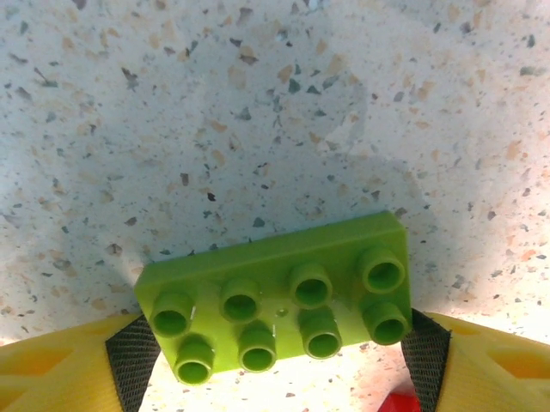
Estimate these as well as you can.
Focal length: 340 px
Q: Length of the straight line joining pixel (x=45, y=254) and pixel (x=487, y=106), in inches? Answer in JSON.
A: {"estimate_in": 4}
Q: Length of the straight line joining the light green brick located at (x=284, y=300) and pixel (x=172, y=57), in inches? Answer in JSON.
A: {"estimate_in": 2}
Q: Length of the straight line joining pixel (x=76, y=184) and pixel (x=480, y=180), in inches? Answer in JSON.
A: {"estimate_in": 4}
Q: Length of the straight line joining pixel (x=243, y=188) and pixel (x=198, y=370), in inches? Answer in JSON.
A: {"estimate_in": 2}
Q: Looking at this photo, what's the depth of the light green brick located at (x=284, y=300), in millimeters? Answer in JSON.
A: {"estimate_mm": 81}
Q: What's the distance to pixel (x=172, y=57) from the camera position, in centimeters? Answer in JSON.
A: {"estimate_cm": 7}
